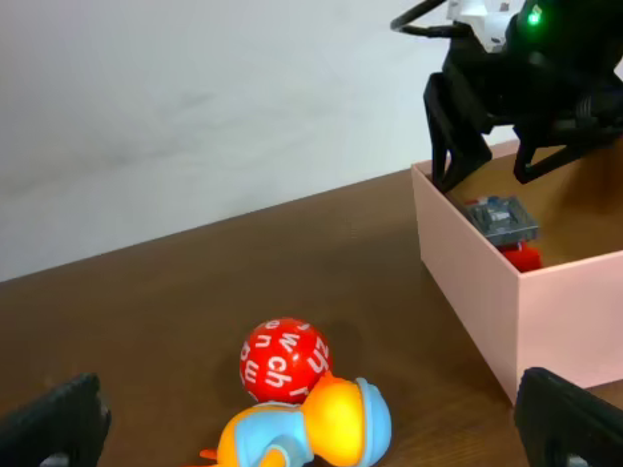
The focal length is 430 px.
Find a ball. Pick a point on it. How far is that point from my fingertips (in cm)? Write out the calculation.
Where the fingertips would meet: at (311, 393), depth ≈ 9.5 cm
Ball: at (285, 359), depth ≈ 28.8 cm
Ahead = object depth - fingertip depth = 28.8 - 9.5 = 19.3 cm
Right of the fingertips ≈ -1.9 cm
Down from the fingertips ≈ 4.6 cm
Straight-line distance = √(ahead² + right² + down²) = √(19.3² + (-1.9)² + 4.6²) = 19.9 cm
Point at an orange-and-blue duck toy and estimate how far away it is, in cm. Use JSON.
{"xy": [336, 427], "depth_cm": 24.6}
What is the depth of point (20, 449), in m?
0.068
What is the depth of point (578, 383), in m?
0.264
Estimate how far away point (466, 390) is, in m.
0.294
